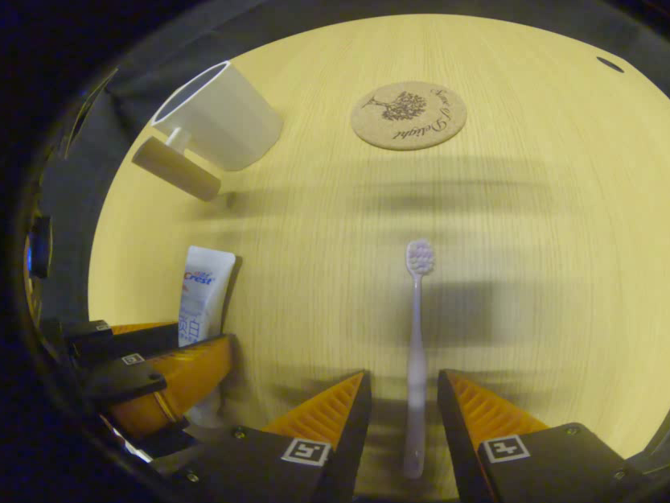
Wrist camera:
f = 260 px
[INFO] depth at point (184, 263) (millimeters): 239
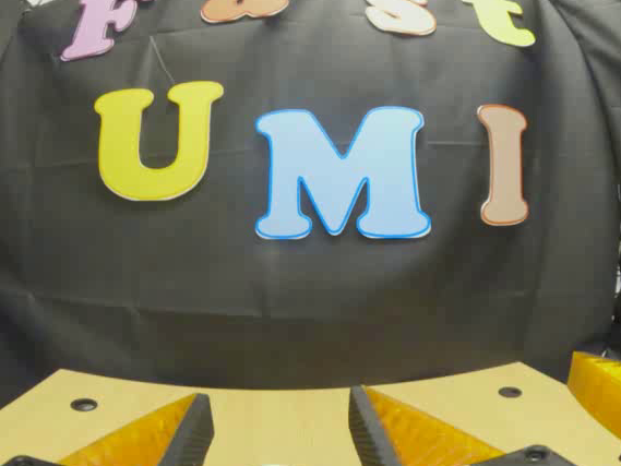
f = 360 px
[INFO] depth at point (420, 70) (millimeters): 654
